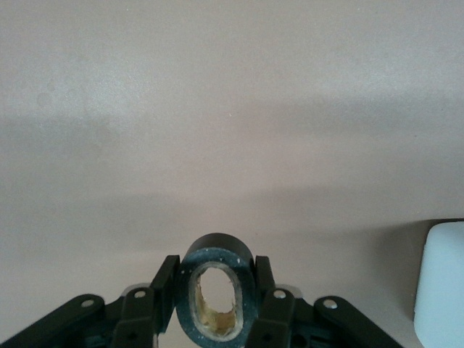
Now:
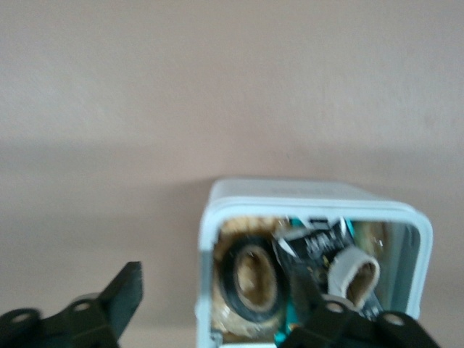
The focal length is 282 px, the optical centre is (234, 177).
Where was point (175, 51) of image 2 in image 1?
[395, 100]
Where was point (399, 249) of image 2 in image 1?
out of view
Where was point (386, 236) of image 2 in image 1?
out of view
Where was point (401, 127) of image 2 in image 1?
out of view
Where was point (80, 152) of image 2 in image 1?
[293, 206]
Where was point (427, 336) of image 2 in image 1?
on the gripper
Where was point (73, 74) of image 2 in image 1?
[291, 130]
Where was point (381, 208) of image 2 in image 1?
out of view
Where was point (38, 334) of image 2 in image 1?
on the gripper
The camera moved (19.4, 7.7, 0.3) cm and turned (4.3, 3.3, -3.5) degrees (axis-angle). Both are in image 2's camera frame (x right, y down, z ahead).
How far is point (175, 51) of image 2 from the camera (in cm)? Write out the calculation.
In image 1: (395, 100)
Lens distortion: small
Corrected for the turn = (395, 100) rotated by (-4.3, -3.3, 3.5) degrees = (375, 133)
Parallax in x = 375 - 175 = 200 px
Pixels from centre = 375 - 234 = 141 px
Depth = (focal length * move right - pixels from centre * move ahead) / parallax = (282 * 19.4 - 141 * 0.3) / 200 = (5470.8 - 42.3) / 200 = 5428.5 / 200 = 27.1 cm
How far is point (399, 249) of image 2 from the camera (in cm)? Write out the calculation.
In image 1: out of view, so can't triangulate
Depth by eye: about 19.6 cm
